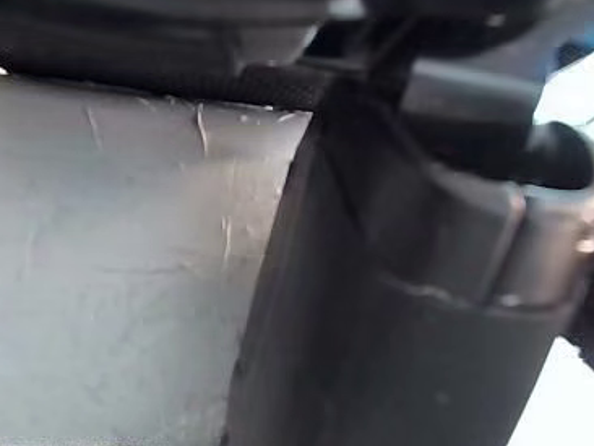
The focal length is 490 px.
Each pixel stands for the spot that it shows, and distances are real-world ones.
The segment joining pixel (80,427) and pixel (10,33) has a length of 6.3 cm.
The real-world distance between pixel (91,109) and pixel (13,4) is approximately 2.4 cm.
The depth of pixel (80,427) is 8.1 cm.
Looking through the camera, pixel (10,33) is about 6.0 cm away.
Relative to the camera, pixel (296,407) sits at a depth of 5.9 cm.
